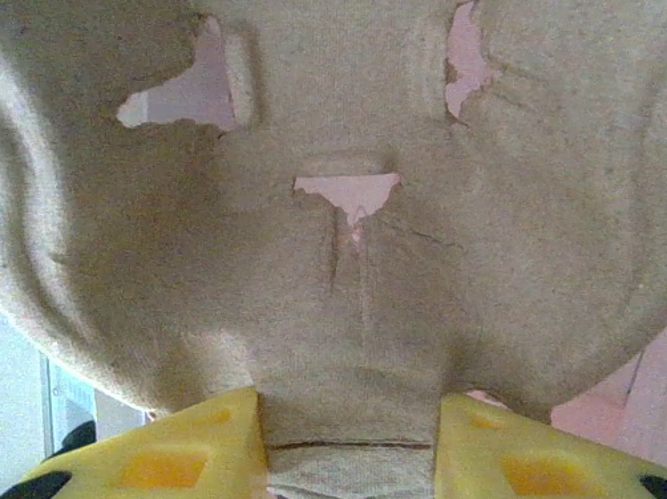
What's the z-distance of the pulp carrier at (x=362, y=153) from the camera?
0.098 m

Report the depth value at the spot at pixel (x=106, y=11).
0.077 m

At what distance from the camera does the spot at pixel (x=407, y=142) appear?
0.096 m

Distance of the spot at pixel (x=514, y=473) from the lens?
0.071 m

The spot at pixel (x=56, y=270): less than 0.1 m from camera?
yes

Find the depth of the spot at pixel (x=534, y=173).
0.088 m

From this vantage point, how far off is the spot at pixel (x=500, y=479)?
0.064 m

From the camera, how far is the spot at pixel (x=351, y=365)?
0.086 m

